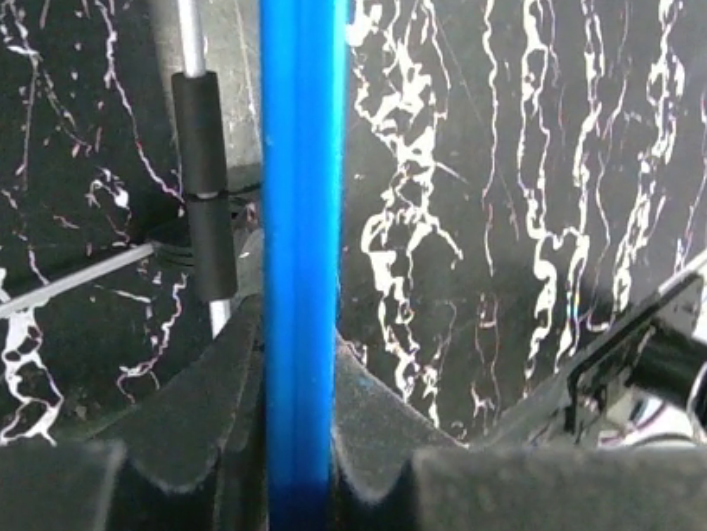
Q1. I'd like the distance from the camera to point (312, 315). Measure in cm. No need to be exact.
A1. 7cm

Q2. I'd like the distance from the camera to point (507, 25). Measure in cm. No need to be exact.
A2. 41cm

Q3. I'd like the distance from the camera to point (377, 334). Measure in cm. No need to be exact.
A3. 43cm

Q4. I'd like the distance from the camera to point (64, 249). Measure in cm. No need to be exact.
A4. 28cm

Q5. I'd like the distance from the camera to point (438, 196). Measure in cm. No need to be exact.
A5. 42cm

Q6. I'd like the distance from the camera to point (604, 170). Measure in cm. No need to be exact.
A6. 54cm

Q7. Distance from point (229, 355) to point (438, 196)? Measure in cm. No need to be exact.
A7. 33cm

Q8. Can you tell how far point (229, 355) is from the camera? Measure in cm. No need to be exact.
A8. 11cm

